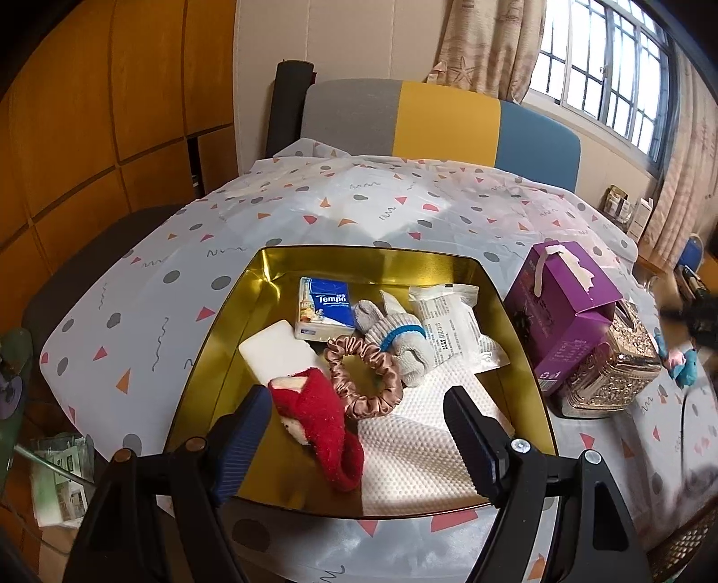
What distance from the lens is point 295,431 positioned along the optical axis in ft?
0.600

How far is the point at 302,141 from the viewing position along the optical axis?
92.5cm

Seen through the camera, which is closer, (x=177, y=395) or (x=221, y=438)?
(x=221, y=438)

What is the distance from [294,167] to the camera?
0.793m

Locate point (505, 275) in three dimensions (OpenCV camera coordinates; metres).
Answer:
(0.248, -0.064, 0.406)

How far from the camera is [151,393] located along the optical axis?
221mm

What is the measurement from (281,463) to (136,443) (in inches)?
5.95

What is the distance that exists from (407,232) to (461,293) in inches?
8.34

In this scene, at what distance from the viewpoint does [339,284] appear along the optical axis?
0.301m

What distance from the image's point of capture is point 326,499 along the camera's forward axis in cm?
17.0

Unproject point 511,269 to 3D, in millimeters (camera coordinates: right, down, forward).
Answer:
(271, -77, 421)

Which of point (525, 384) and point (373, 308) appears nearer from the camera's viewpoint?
point (525, 384)

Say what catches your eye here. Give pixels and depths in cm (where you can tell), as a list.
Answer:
- embossed metallic box [615, 373]
- gold tin tray [495, 314]: 27.1 cm
- purple carton [561, 309]: 18.3 cm
- white cloth [367, 211]: 49.6 cm

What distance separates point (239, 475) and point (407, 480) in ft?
0.483

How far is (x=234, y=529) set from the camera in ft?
0.480

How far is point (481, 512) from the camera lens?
0.159 m

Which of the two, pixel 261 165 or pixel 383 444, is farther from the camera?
pixel 261 165

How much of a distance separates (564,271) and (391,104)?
0.959 meters
